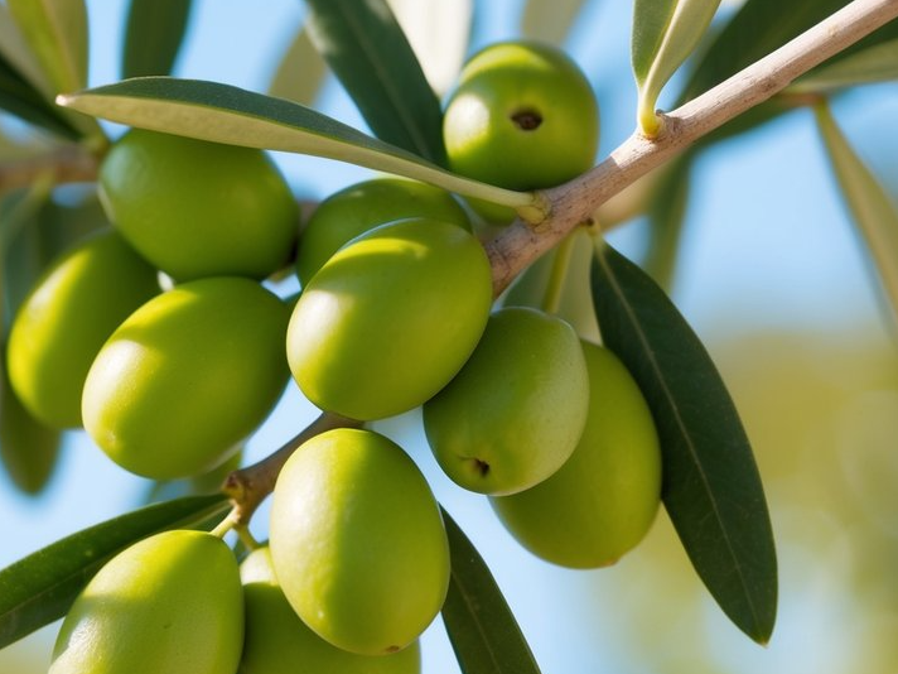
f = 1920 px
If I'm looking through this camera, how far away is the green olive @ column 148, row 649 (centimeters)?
18.5 cm.
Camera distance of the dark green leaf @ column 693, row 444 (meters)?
0.203 m.
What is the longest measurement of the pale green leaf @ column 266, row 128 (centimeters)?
4.5 cm.
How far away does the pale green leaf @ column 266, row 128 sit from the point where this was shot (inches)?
7.2 in.
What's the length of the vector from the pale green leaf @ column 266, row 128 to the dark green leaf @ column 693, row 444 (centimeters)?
5.9 cm.
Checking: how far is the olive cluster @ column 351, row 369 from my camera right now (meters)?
0.182 m.
